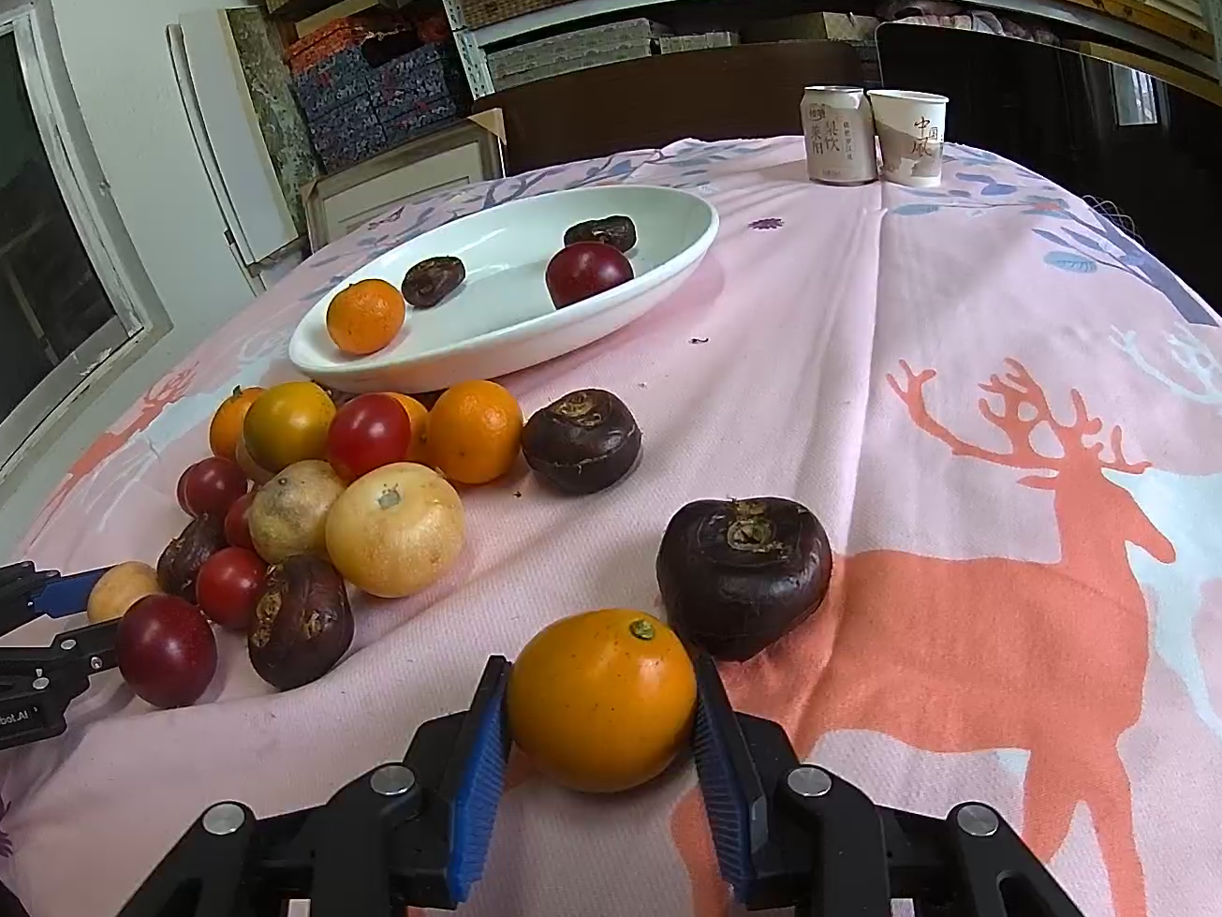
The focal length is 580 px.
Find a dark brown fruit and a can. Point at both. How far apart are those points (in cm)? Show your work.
Dark brown fruit: at (746, 572), depth ≈ 12.7 cm
Can: at (836, 134), depth ≈ 37.5 cm
Offset in the image plane ≈ 38.0 cm
Depth offset = 37.5 − 12.7 = 24.8 cm
Straight-line distance = √(offset in the image plane² + depth offset²) = √(38.0² + 24.8²) = 45.4 cm
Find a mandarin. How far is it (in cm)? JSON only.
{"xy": [364, 315], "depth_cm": 28.8}
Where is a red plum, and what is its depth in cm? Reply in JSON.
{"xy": [589, 274], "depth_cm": 23.5}
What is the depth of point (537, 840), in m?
0.107
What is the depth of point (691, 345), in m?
0.246
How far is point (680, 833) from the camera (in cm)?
10.2
